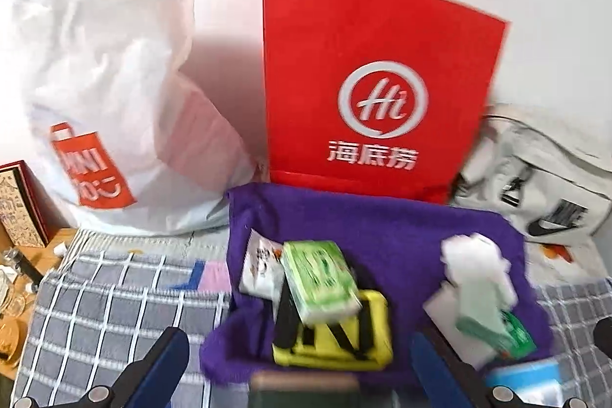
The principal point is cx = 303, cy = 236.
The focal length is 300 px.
Operator: Using the camera axes x right, y down, z forward, what are the x, y, z coordinates of the yellow pouch in inches?
Robot: (1.4, 3.1, 10.3)
Operator: Output the position of the green tissue pack relative to the camera: x, y, z in inches, axes x right, y down, z forward.
Robot: (0.7, 1.1, 9.9)
Operator: Compute the position of the white snack packet relative to the camera in inches. Axis convention: x right, y down, z forward.
Robot: (-1.5, 0.7, 11.5)
